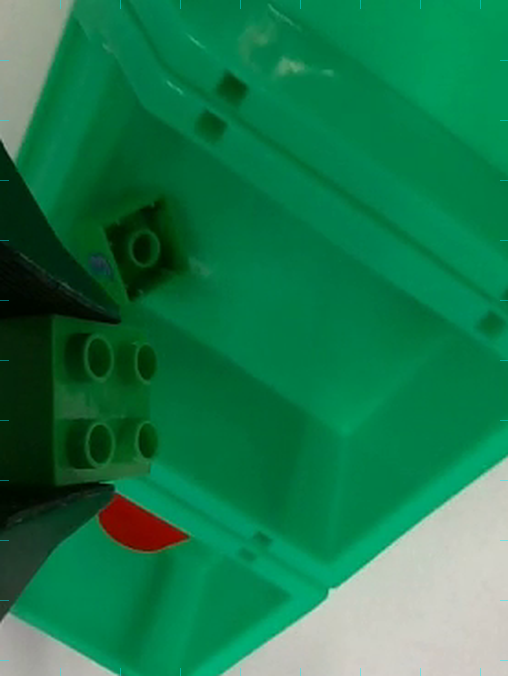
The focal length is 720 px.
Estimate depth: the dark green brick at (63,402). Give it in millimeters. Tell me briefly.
The dark green brick at (63,402) sits about 121 mm away.
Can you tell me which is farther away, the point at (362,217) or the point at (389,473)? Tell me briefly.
That would be the point at (389,473).
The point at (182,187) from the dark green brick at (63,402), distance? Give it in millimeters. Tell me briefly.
Looks like 165 mm.
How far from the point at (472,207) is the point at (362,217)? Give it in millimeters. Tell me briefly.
35 mm or so.
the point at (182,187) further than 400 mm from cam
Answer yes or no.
No.
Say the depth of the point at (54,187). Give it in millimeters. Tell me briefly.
About 238 mm from the camera.
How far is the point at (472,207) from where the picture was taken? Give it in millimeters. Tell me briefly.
It's roughly 201 mm from the lens.
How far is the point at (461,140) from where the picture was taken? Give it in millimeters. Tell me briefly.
Somewhere near 248 mm.
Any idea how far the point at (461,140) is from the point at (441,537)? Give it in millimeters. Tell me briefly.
It's about 183 mm.
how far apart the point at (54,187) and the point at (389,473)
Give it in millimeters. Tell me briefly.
Best guess: 150 mm.
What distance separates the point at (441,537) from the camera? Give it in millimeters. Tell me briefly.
Roughly 338 mm from the viewpoint.
